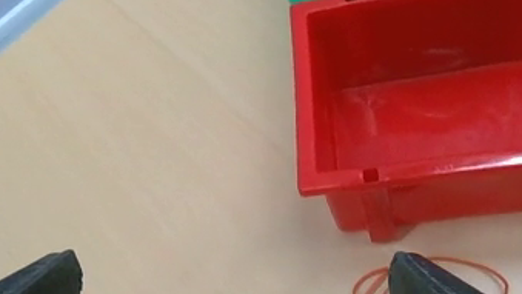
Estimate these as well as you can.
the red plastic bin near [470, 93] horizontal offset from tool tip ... 0.138 meters to the right
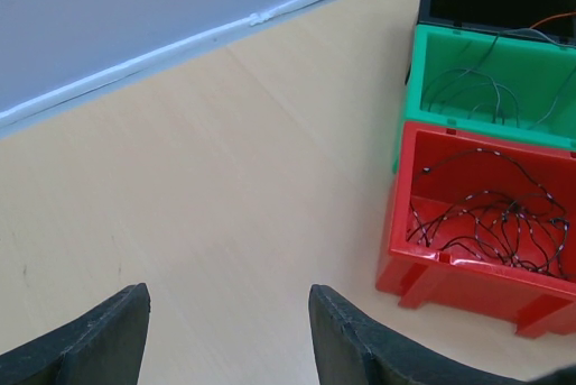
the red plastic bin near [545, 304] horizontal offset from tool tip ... 0.206 meters to the right
